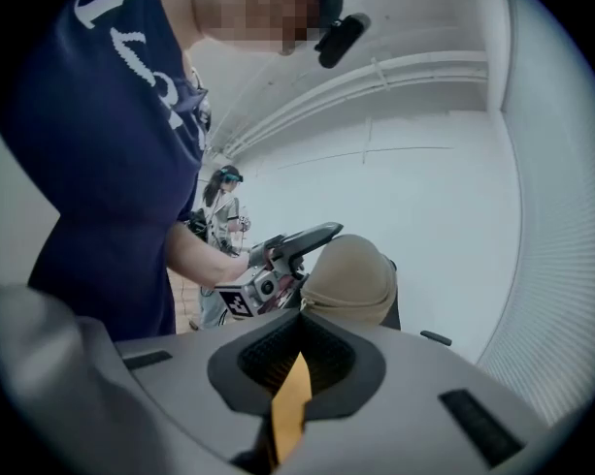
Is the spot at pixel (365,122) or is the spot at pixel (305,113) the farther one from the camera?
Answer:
the spot at pixel (305,113)
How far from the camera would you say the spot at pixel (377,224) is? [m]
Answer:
roughly 1.31 m
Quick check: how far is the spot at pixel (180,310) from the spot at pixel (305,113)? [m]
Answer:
roughly 3.42 m
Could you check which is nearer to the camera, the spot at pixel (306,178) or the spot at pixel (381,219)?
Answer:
the spot at pixel (381,219)
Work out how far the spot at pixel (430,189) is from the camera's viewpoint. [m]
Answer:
roughly 0.96 m
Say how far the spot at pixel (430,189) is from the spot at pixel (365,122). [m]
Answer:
roughly 1.15 m
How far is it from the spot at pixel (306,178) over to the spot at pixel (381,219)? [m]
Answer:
roughly 1.23 m
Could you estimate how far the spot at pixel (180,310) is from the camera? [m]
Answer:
roughly 1.45 m
